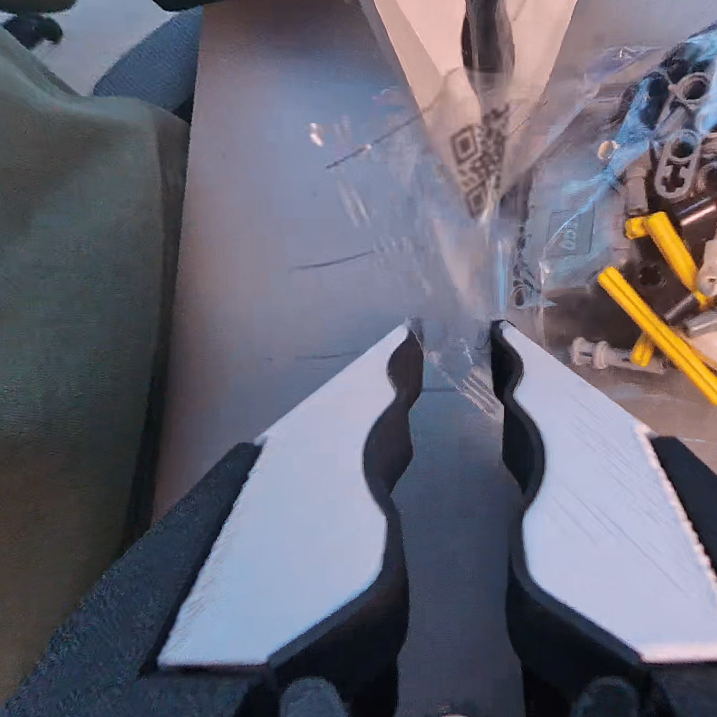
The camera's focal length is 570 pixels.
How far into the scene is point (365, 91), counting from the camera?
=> Around 236 mm.
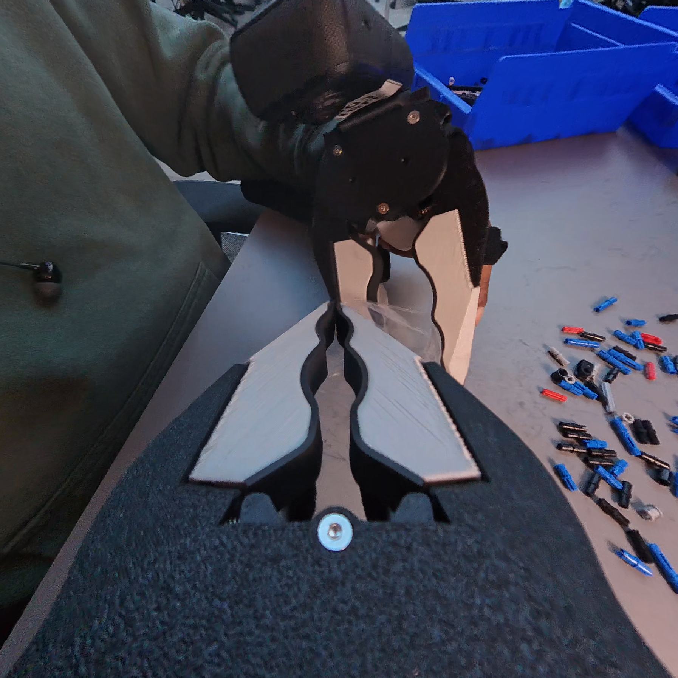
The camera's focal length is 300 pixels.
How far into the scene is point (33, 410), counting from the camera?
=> Around 158 mm.
